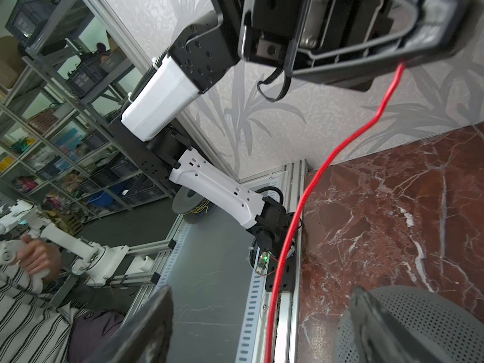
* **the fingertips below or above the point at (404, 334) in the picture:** above
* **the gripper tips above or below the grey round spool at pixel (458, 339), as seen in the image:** above
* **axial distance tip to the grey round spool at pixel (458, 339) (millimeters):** 86
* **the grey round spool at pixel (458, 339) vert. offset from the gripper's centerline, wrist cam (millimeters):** 203 down
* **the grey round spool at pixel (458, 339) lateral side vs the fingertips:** right
